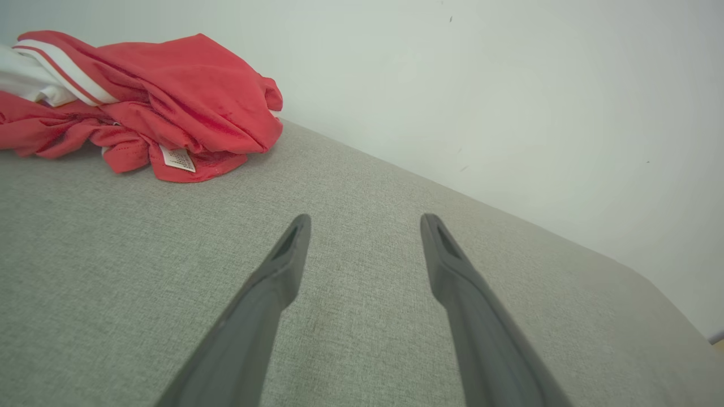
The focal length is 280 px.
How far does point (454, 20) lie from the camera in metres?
0.504

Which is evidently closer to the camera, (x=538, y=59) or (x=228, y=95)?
(x=228, y=95)

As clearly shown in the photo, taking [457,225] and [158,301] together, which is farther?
[457,225]

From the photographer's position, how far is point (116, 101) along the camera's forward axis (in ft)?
0.736

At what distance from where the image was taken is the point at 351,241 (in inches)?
10.44

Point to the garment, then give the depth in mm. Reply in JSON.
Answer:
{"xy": [170, 96], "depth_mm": 234}

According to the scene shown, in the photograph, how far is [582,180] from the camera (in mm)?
655

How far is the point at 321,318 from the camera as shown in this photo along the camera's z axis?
0.653 ft

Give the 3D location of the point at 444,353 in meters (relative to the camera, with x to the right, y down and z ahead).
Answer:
(0.063, 0.108, 0.215)

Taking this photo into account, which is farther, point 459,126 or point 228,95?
point 459,126

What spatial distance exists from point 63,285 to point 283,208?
0.520ft

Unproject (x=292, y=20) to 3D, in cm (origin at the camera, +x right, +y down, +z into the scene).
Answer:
(-13.8, -37.7, 51.4)

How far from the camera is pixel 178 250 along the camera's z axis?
19.6 cm

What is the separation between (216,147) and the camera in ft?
0.805

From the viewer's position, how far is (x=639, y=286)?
0.500 meters

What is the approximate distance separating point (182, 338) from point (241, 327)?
13.4cm

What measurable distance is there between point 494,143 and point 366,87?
314 mm

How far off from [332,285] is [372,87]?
1.572ft
